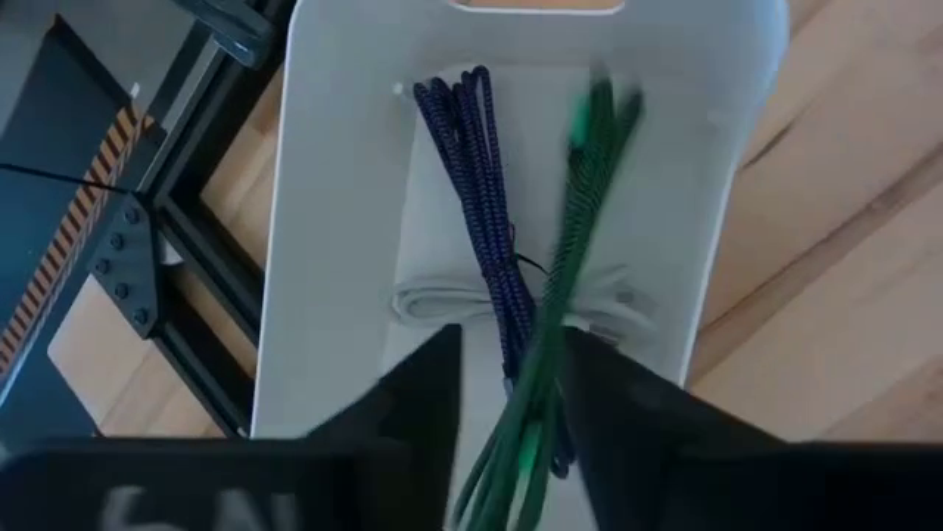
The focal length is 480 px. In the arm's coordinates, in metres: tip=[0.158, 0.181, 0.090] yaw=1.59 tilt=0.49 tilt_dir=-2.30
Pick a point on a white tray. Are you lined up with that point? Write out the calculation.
White tray: at (311, 221)
Spot straight below the gripper: (584, 311)
Error right in the image ~ -0.088 m
Error up in the image ~ 0.035 m
Image right, in the arm's axes = (cos(yaw), sin(yaw)) = (cos(1.59), sin(1.59)) = (-0.019, 1.000)
Image up, in the arm's axes = (-sin(yaw), cos(yaw)) = (-1.000, -0.019)
Move = error right * image right + error up * image up = -0.088 * (-0.019, 1.000) + 0.035 * (-1.000, -0.019) = (-0.033, -0.089) m
Target = tip + move = (0.158, 0.181) + (-0.033, -0.089) = (0.125, 0.092) m
Distance to move = sqrt((-0.033)**2 + (-0.089)**2) = 0.095 m
Lined up (within 0.02 m)? 0.095 >= 0.02, so no
